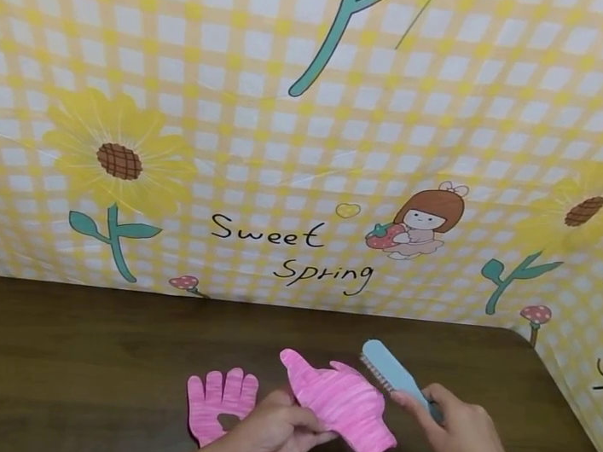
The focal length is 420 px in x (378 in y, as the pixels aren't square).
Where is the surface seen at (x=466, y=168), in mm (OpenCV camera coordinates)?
(200, -77, 535)

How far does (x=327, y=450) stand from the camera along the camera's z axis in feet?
1.813

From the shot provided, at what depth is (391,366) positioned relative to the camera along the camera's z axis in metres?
0.499

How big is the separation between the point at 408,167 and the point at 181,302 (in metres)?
0.454

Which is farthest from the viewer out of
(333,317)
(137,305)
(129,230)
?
(333,317)

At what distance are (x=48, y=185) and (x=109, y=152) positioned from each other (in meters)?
0.112

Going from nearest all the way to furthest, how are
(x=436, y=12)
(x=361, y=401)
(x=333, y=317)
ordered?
(x=436, y=12), (x=361, y=401), (x=333, y=317)

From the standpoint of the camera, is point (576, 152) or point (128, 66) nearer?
point (128, 66)

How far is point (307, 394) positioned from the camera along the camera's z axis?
0.458 m

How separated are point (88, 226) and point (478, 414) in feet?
1.794

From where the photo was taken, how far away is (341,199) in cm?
53.3

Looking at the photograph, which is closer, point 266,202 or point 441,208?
point 266,202

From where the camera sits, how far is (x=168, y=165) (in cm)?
48.4

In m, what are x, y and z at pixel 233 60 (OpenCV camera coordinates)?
(-0.065, -0.172, 0.388)

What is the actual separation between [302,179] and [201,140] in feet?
0.426

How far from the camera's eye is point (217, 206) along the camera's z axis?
53.0cm

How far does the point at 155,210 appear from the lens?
540 mm

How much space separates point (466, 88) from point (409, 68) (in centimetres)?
7.3

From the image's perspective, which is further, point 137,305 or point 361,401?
point 137,305

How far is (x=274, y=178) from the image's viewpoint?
497 mm

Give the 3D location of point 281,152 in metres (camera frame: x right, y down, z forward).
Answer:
(-0.023, -0.092, 0.470)

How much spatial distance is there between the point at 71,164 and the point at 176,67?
0.217 metres

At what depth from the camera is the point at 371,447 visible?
445mm
